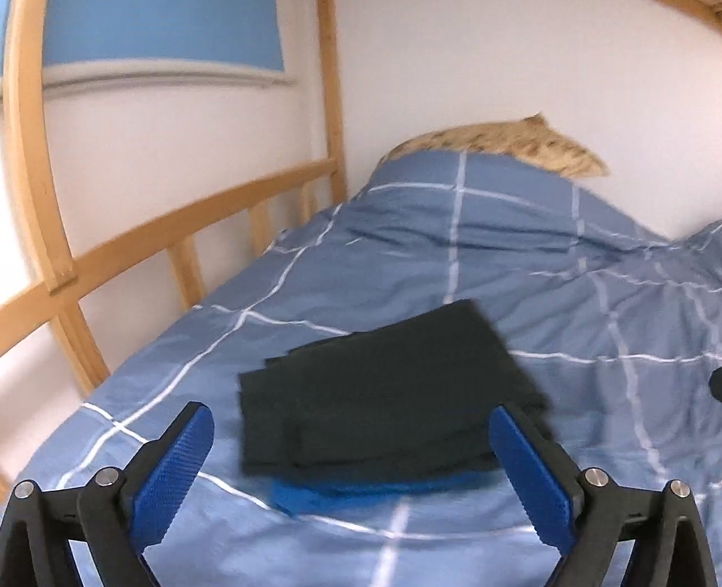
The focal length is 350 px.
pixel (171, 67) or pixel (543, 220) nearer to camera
Pixel (171, 67)
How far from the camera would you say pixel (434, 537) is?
About 240 mm
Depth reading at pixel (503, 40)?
About 889 mm
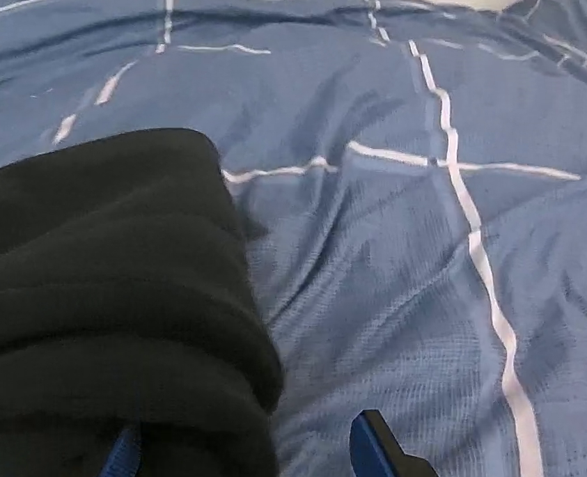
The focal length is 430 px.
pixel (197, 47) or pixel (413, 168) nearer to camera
Pixel (413, 168)
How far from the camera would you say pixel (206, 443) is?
About 105 mm
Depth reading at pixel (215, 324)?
About 116 mm
